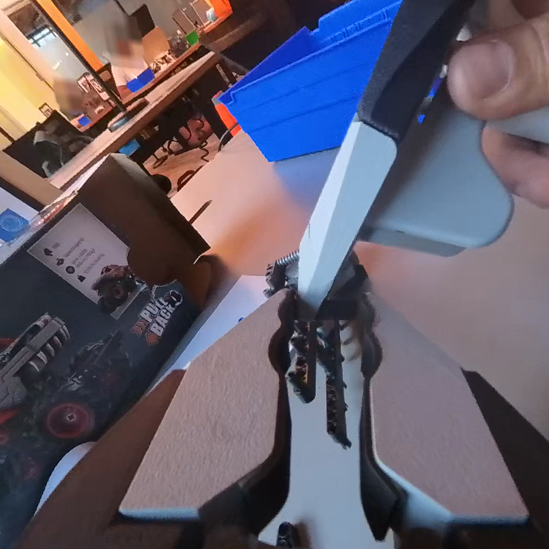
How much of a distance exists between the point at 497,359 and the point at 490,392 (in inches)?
4.71

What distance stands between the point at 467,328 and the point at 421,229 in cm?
11.0

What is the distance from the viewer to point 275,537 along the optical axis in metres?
0.178

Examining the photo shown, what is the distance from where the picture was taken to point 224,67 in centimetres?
373.8

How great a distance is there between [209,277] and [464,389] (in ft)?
1.165

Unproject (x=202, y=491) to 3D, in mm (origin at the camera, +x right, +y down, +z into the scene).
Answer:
(-12, 38, 64)

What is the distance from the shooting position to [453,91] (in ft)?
0.375

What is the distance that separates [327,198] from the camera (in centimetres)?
12.4

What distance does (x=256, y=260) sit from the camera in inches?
16.04

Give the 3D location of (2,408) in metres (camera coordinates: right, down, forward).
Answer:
(-0.183, 0.094, 0.278)

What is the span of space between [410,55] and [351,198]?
0.038 metres

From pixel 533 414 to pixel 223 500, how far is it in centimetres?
15.4

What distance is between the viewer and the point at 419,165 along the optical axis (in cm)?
12.3

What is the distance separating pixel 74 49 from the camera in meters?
2.067

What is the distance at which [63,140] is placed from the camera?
2.386 m

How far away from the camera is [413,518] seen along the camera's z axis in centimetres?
5.9

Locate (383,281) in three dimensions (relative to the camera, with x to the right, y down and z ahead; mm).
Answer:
(81, 6, 272)
